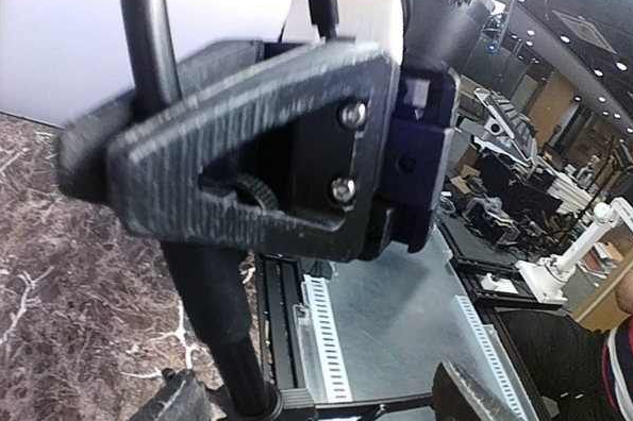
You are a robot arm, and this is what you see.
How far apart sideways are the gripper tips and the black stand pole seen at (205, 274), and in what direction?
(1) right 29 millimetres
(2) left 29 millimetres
2
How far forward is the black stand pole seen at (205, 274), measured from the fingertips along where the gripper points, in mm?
7 millimetres.
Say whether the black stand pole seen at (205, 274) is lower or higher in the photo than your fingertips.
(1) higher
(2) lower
1
